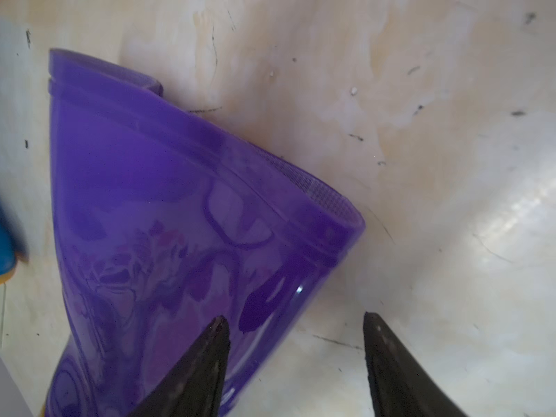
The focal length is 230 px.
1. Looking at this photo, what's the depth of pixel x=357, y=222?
Approx. 10.0 centimeters.
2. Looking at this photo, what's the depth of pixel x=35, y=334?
Approx. 31.7 centimeters.
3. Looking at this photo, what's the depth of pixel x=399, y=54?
Approx. 8.2 centimeters.
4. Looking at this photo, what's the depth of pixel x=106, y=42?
Approx. 15.3 centimeters.
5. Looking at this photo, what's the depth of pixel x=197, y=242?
Approx. 14.0 centimeters.
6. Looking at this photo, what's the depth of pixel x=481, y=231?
Approx. 8.0 centimeters.
